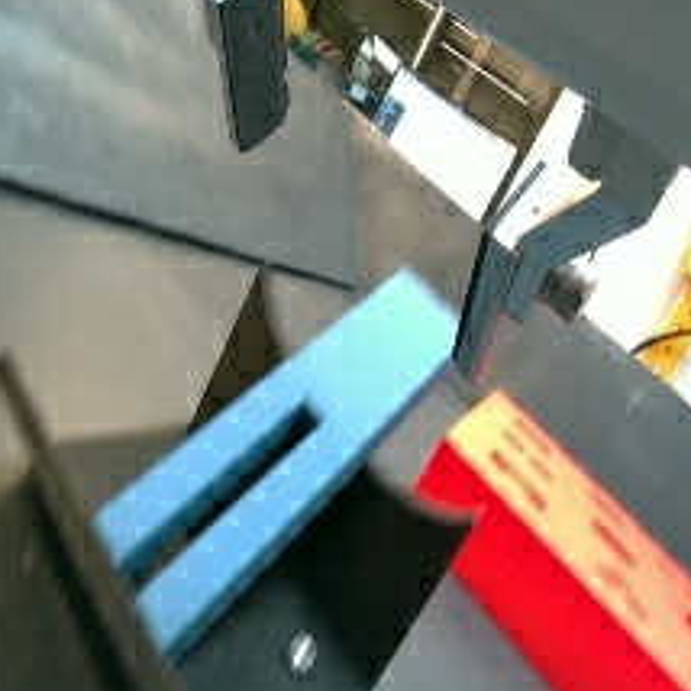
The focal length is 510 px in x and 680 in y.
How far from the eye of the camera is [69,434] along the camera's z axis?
0.648 feet

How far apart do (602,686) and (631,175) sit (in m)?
0.27

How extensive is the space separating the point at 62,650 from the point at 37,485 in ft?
0.16

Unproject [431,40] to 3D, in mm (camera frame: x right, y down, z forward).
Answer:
(581, -1557, 3369)

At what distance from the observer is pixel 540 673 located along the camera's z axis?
0.971 ft

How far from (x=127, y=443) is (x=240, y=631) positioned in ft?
0.24

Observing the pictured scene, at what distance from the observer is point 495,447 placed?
1.182 feet

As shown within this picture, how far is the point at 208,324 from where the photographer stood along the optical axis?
1.115 feet

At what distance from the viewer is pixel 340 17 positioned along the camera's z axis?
135.84 inches

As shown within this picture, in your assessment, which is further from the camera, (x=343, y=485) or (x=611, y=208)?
(x=343, y=485)

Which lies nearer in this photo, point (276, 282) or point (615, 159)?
point (615, 159)

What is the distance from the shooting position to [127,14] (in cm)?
38.0

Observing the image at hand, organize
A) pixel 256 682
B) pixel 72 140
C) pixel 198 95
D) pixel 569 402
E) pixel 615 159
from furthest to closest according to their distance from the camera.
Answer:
pixel 569 402, pixel 198 95, pixel 72 140, pixel 256 682, pixel 615 159

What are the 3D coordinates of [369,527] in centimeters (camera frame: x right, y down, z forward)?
(0.9, 5.2, 19.5)

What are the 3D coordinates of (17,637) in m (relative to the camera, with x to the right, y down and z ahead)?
(-0.091, 0.061, 0.138)

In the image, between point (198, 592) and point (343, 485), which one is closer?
point (198, 592)

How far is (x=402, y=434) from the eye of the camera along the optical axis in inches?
16.65

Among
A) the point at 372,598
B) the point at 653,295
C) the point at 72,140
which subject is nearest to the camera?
the point at 372,598

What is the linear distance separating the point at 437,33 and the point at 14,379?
3.67m

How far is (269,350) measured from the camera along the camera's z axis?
0.721 ft

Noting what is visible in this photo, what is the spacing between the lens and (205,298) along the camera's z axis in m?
0.36

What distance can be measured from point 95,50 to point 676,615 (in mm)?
503

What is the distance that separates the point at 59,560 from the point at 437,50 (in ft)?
11.91
